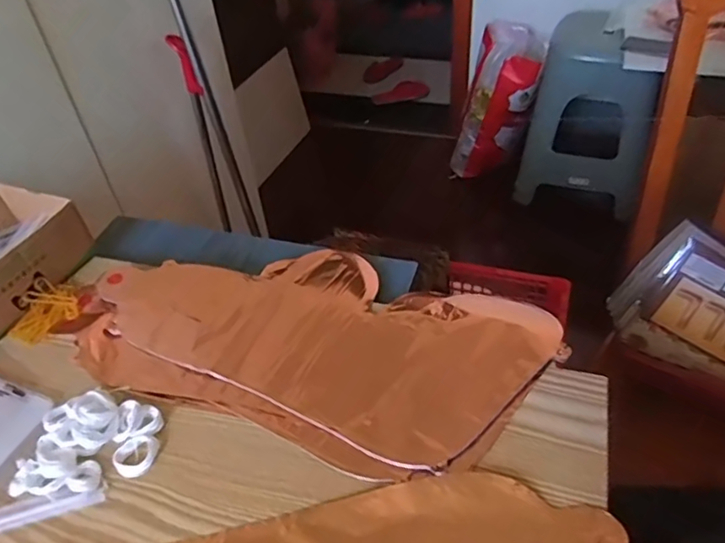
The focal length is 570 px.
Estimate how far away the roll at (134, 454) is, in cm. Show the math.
Opposite edges: (112, 455), (157, 455)
Real size ~ 3.6 cm
Size in the image = 157 - 112 = 45 px
Distance = focal length * real size / size in the image = 570 * 3.6 / 45 = 45.6 cm
